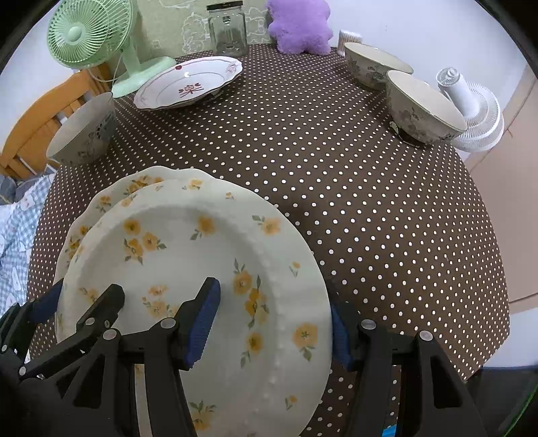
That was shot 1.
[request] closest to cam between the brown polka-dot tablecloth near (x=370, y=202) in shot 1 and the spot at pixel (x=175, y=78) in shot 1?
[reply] The brown polka-dot tablecloth near (x=370, y=202) in shot 1 is nearer.
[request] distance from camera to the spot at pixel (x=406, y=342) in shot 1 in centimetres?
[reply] Maybe 6.1 cm.
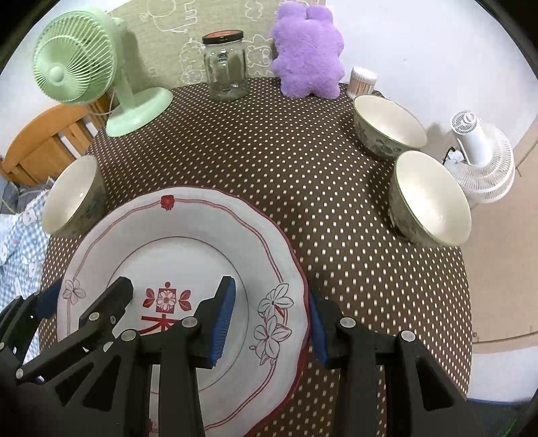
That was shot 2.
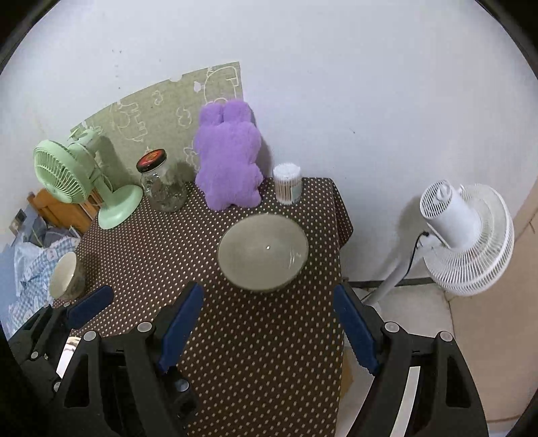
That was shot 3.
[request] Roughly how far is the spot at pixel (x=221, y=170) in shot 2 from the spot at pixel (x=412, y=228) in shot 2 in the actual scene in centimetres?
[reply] About 24.0 cm.
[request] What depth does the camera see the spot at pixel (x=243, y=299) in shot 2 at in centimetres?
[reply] 12.2 cm from the camera.
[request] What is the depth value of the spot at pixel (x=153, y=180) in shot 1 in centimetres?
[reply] It's 15.0 cm away.
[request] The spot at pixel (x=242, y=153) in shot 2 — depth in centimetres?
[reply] Roughly 27.7 cm from the viewpoint.
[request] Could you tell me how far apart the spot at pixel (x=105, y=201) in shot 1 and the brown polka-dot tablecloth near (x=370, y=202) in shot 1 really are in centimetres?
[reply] I'd say 24.5 cm.
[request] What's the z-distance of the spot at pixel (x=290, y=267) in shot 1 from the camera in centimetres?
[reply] I'd estimate 10.0 cm.
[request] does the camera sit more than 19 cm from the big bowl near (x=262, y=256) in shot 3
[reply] Yes.
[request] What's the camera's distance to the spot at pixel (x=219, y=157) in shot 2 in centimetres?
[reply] 27.5 cm or so.
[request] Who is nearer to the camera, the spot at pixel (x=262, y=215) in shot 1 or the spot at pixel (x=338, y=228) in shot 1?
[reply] The nearer one is the spot at pixel (x=262, y=215) in shot 1.
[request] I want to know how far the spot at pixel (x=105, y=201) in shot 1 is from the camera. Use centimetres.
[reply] About 14.6 cm from the camera.
